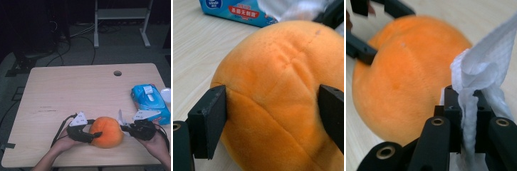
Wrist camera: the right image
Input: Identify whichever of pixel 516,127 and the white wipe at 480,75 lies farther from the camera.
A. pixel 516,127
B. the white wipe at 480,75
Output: B
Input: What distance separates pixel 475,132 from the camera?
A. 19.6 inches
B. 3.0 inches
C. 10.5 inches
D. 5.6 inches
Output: B
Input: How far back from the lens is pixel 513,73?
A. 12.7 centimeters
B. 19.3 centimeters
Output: B
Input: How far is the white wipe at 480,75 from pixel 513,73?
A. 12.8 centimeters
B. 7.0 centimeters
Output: A
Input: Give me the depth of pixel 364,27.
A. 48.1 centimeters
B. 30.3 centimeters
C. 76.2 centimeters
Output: B
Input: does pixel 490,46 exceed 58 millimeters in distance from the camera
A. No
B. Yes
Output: B
